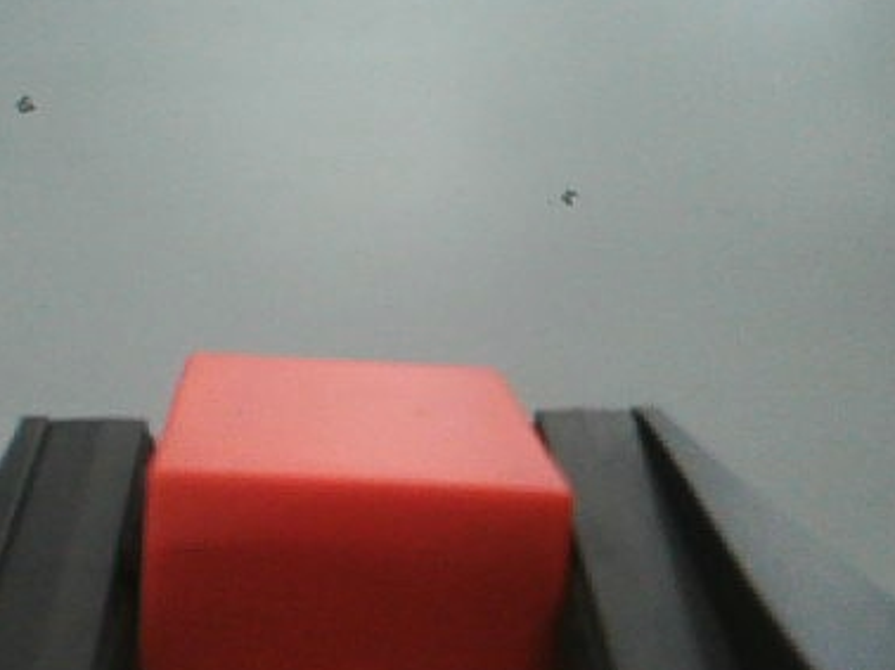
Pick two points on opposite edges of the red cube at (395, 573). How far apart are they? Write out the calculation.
True size ~ 3.3 cm
Endpoints: (140, 565), (566, 579)
Size in pixels = sqrt((566 - 140)**2 + (579 - 565)**2) = 426 px
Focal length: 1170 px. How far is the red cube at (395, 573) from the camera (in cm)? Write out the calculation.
Depth = focal length * true size / size in pixels = 1170 * 3.3 / 426 = 9.1 cm
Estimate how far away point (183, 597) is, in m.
0.09
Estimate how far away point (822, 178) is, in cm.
142.1
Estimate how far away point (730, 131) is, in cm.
148.7
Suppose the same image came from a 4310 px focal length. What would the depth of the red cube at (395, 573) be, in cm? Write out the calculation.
Depth = focal length * true size / size in pixels = 4310 * 3.3 / 426 = 33.4 cm
